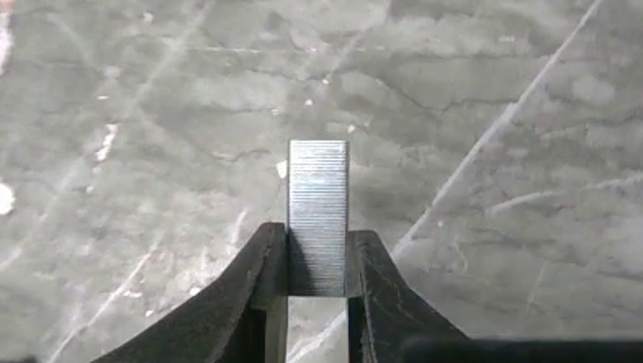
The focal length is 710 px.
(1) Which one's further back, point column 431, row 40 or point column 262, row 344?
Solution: Point column 431, row 40
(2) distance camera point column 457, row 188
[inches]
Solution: Approx. 7.1 inches
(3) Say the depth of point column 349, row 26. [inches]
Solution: Approx. 7.0 inches
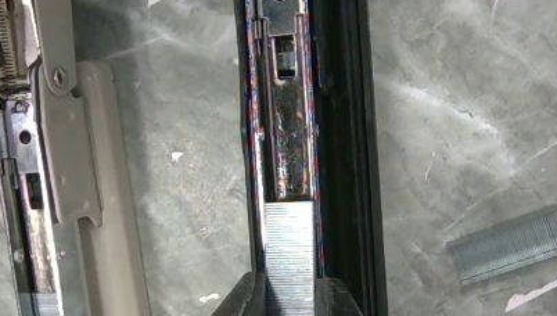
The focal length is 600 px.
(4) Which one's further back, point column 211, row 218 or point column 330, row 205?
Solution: Point column 211, row 218
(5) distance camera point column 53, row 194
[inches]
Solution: Approx. 7.0 inches
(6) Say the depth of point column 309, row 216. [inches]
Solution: Approx. 5.7 inches
